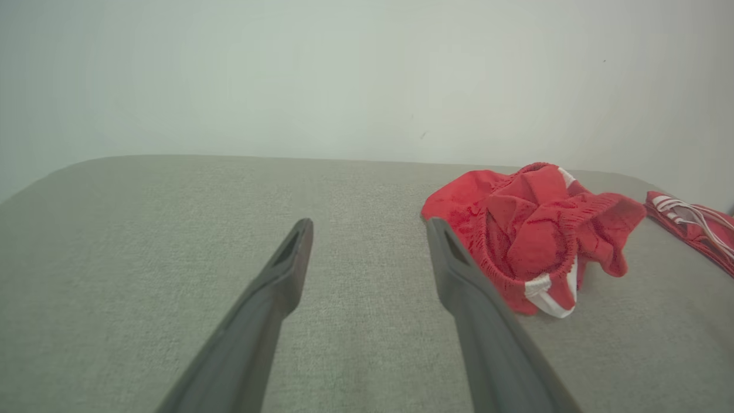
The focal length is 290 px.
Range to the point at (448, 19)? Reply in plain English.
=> About 521 mm.
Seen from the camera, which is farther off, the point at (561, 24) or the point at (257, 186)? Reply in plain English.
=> The point at (561, 24) is the more distant one.
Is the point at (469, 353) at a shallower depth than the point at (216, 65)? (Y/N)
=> Y.
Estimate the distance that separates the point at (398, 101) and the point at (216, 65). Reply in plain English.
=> About 344 mm, straight-line.
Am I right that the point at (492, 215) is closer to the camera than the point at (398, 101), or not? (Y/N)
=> Y.
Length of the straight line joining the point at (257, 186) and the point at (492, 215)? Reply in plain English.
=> About 261 mm, straight-line.
